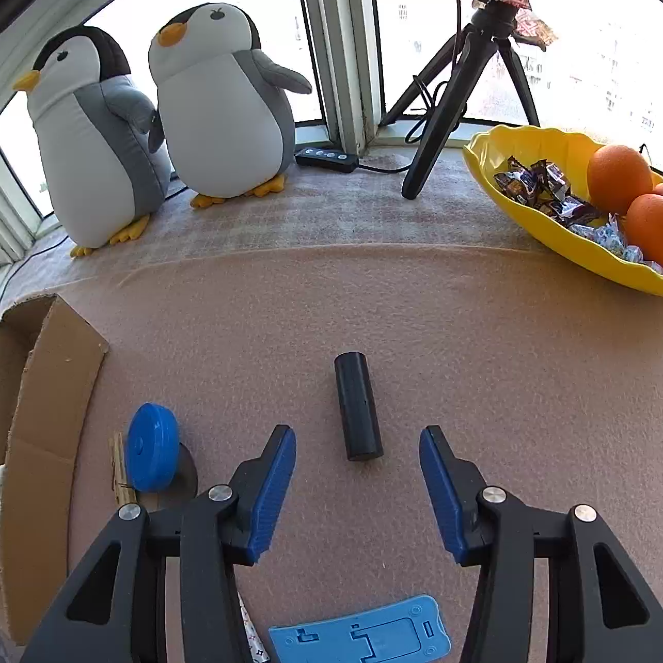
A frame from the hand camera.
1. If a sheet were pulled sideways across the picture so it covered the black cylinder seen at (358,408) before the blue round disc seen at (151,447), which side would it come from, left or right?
right
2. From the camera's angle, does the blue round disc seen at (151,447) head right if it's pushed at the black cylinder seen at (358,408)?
yes
